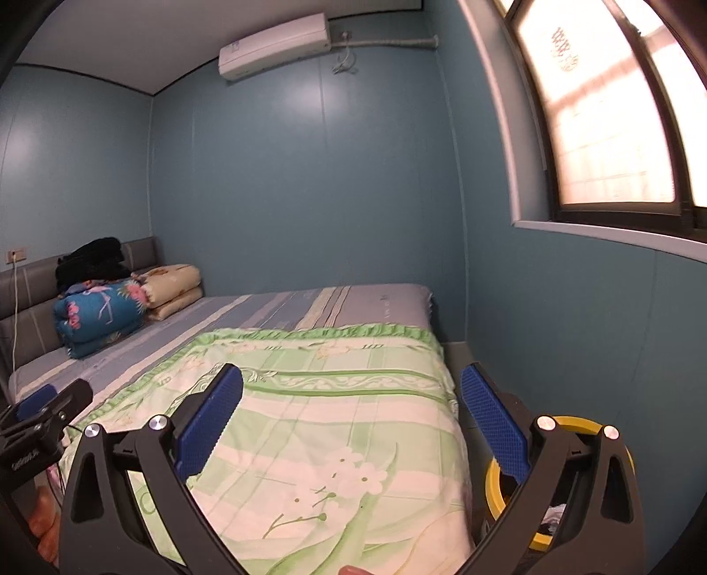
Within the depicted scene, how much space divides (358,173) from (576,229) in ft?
4.72

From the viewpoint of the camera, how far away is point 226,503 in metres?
0.30

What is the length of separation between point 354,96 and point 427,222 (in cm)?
101.9

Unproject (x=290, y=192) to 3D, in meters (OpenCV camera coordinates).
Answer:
(-0.428, -0.661, 1.775)

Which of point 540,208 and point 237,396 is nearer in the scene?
point 237,396

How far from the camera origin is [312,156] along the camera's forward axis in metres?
1.69

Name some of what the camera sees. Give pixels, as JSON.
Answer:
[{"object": "yellow-rimmed trash bin", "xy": [570, 424]}]

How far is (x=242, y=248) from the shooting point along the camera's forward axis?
6.364 feet

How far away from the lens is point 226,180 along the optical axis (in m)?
1.83

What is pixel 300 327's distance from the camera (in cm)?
120.6

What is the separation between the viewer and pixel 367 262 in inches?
70.83

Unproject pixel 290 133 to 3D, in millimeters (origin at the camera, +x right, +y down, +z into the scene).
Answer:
(-440, -1090, 1670)

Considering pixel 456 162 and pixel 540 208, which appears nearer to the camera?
pixel 540 208

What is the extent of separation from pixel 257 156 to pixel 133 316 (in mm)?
1399

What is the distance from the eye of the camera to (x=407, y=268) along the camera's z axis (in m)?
1.76

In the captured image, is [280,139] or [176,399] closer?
[176,399]

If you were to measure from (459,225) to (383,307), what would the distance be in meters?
0.79

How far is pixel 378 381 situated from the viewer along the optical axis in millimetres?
627
